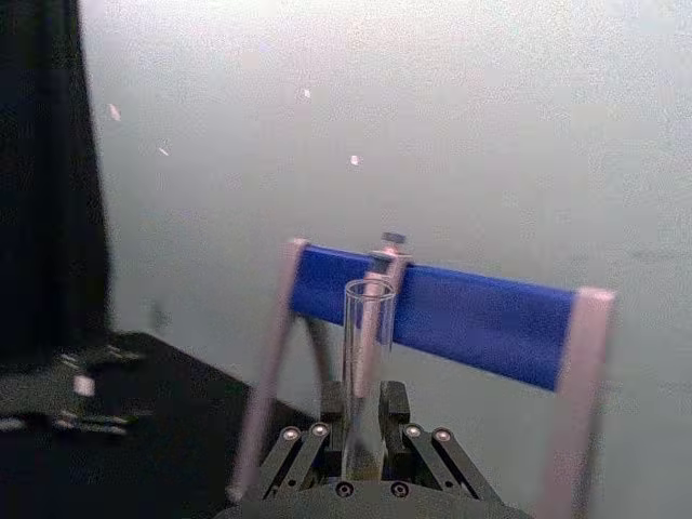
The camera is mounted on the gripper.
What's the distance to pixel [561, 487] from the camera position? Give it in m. about 0.267 m
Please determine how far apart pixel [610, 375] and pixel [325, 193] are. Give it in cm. about 36.6 cm
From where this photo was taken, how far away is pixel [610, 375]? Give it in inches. about 14.6 in
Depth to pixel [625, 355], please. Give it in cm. about 36.2 cm
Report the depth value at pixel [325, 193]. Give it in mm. about 551 mm
